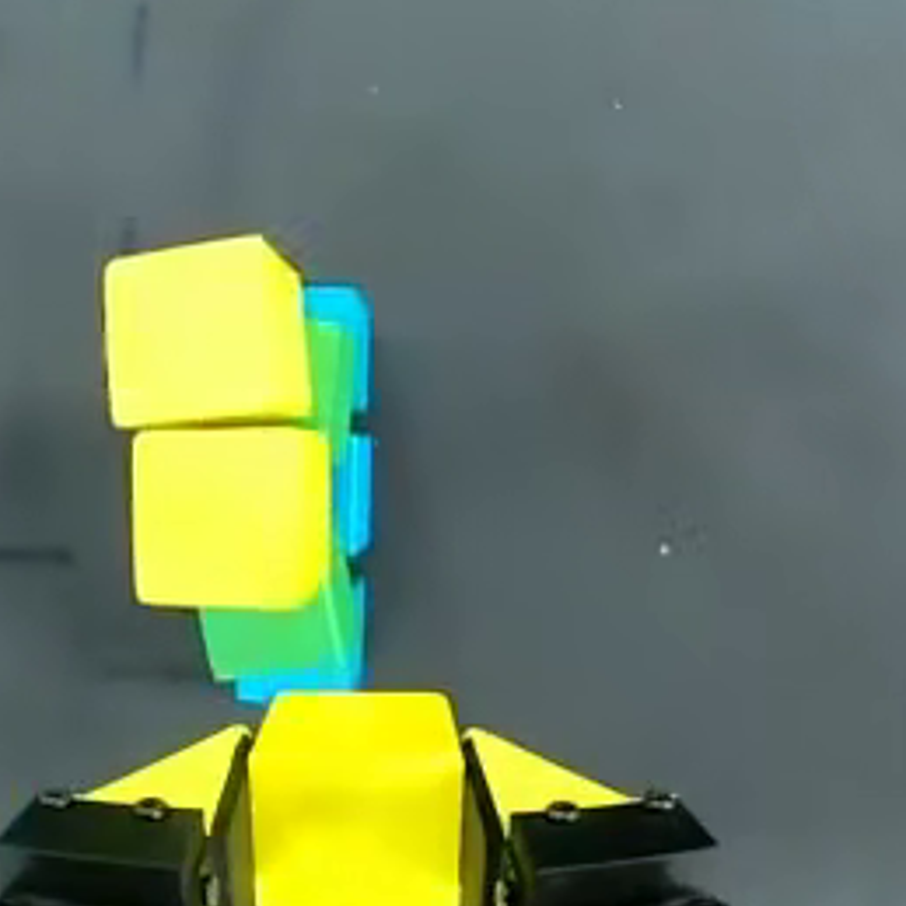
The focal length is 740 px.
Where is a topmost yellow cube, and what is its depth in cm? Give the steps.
Pixel: (197, 320)
Edges: (104, 337), (303, 325)
Apparent size = √((303 − 104)² + (337 − 325)²) = 199 px
Actual size ≈ 3.6 cm
Distance = focal length × actual size / apparent size = 740 × 3.6 / 199 = 13.4 cm
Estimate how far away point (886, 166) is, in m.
0.189
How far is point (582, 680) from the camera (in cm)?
20.1
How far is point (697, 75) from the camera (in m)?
0.197
